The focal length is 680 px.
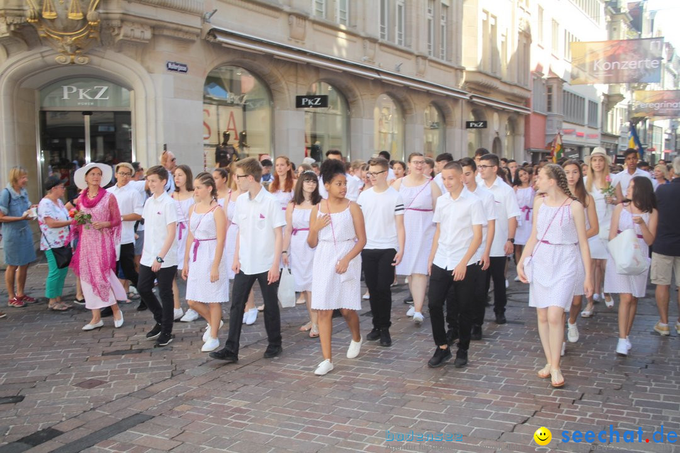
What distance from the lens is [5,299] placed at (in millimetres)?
9766

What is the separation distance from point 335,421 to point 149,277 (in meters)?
3.21

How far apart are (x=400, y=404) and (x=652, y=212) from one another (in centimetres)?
369

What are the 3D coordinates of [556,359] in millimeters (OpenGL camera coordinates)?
(1801, -1109, -5688)

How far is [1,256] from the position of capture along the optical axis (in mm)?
12562

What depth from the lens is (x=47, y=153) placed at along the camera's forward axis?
14.6 metres

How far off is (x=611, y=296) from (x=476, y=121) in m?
20.2

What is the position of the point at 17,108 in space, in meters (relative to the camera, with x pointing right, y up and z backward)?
(-6.47, 2.37, -13.70)

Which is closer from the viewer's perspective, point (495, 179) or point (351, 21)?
point (495, 179)

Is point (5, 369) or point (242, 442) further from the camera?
point (5, 369)

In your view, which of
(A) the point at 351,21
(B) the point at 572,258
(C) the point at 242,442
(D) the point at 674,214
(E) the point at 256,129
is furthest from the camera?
(A) the point at 351,21

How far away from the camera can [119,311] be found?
8109 mm

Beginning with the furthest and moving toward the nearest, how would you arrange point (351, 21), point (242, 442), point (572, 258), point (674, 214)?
point (351, 21) → point (674, 214) → point (572, 258) → point (242, 442)

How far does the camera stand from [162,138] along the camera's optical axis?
14.1 m

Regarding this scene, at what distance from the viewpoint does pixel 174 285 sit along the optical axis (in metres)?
8.42

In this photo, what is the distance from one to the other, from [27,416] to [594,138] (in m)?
52.8

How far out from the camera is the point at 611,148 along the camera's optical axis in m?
62.4

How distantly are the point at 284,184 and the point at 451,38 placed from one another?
21934 mm

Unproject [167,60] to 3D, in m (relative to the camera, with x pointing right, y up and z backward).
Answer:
(-3.59, 3.45, -14.20)

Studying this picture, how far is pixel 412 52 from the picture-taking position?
24.6m

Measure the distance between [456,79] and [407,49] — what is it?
18.3 ft

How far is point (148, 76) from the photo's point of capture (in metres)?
13.9

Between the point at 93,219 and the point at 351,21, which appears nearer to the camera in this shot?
the point at 93,219
